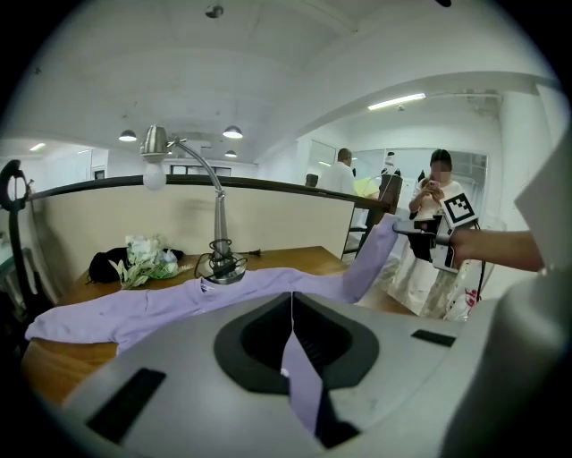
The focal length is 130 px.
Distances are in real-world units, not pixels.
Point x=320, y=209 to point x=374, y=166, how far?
337.3 cm
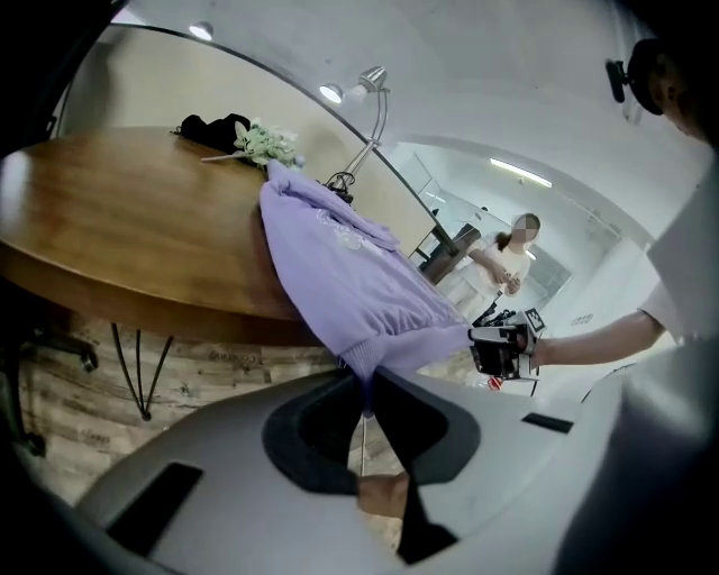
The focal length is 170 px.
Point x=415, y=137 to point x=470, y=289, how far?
260.4 cm
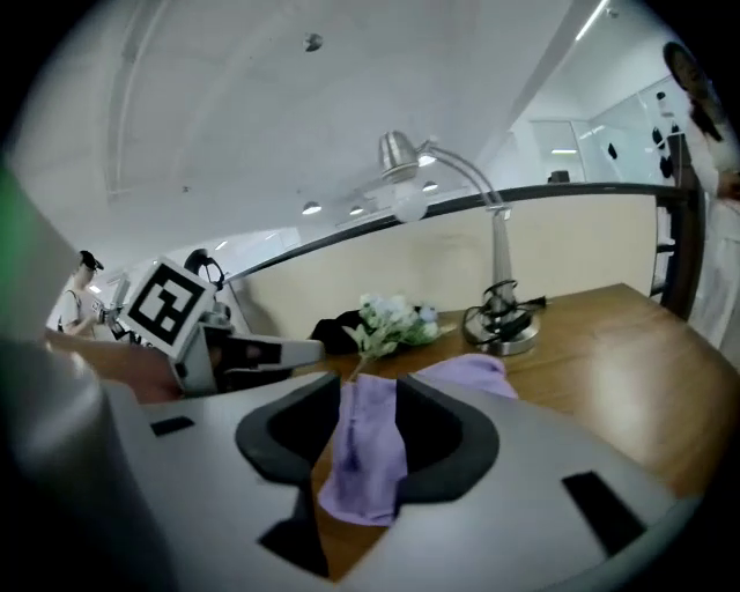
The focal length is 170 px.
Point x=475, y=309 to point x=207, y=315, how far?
45.7 cm
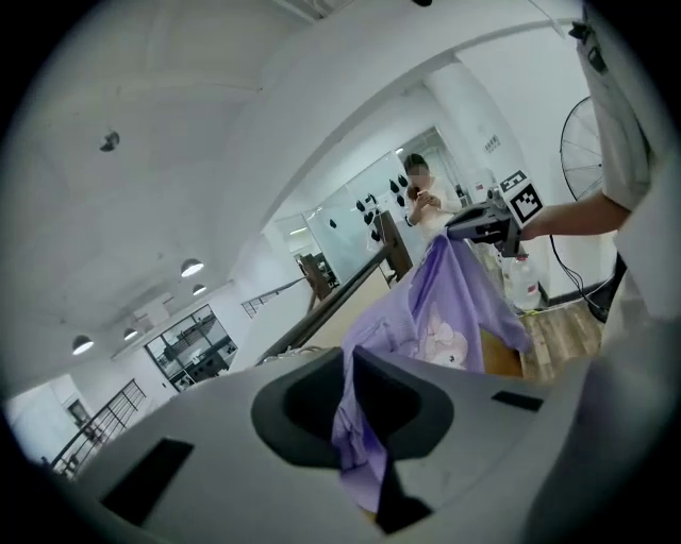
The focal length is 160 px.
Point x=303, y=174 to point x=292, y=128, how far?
56.1 cm
